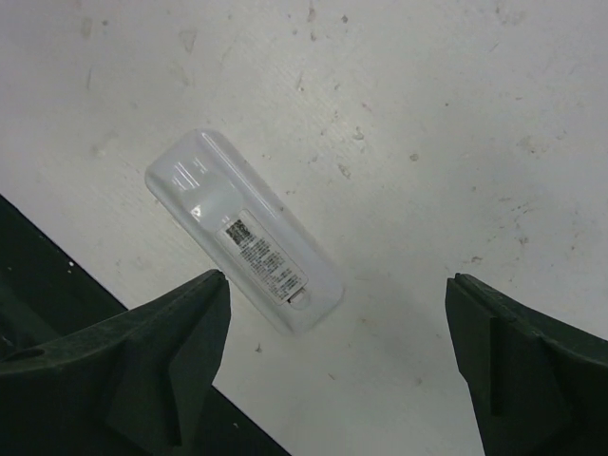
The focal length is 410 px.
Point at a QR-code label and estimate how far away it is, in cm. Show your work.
Location: (246, 239)
Opposite edges: (230, 222), (294, 293)
Apparent span = sqrt((294 - 230)**2 + (293 - 222)**2) = 96 px
Real span ~ 5.5 cm
Distance = focal length * real span / apparent span = 410 * 5.5 / 96 = 23.5 cm
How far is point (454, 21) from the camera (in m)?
0.26
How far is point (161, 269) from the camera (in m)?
0.26
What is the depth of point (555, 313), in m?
0.27
